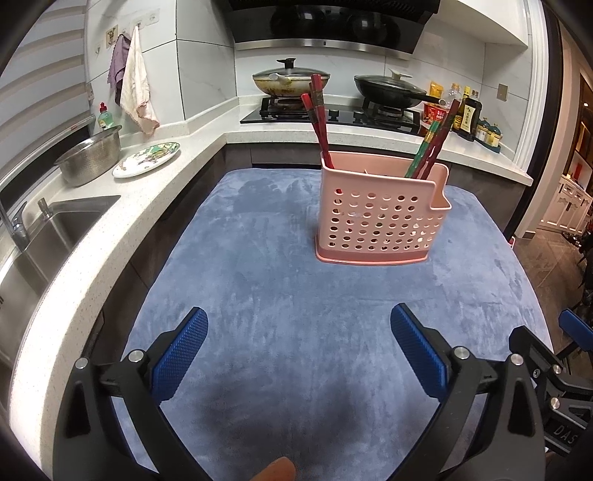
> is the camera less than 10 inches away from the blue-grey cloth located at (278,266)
no
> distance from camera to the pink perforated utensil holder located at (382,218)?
Somewhere near 10.6 inches.
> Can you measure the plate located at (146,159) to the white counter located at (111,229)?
Best guess: 11.9 inches.
